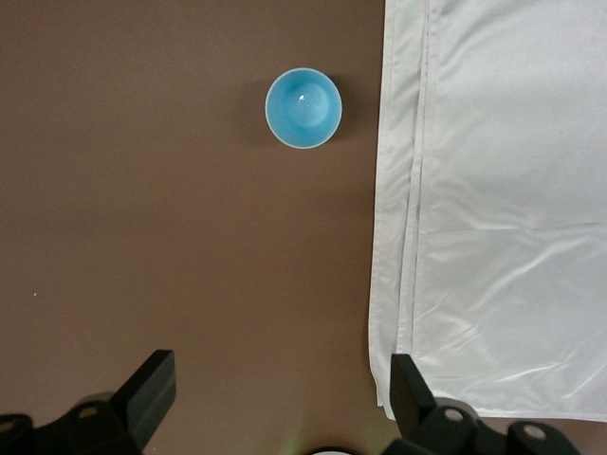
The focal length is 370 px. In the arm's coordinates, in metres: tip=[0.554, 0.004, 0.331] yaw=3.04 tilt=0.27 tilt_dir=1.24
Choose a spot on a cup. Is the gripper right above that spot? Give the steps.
Cup: at (303, 106)
Where the gripper would land: (313, 192)
Error right in the image ≈ -0.010 m
Error up in the image ≈ 0.106 m
Image right, in the arm's axes = (cos(yaw), sin(yaw)) = (cos(3.04), sin(3.04)) = (-0.995, 0.101)
Image up, in the arm's axes = (-sin(yaw), cos(yaw)) = (-0.101, -0.995)
Move = error right · image right + error up · image up = -0.010 · (-0.995, 0.101) + 0.106 · (-0.101, -0.995) = (-0.001, -0.106) m
Goal = tip + move = (0.554, 0.004) + (-0.001, -0.106) = (0.553, -0.102) m
Length of the move = √((-0.001)² + (-0.106)²) = 0.106 m
Lined up (within 0.02 m)? 0.106 ≥ 0.02, so no
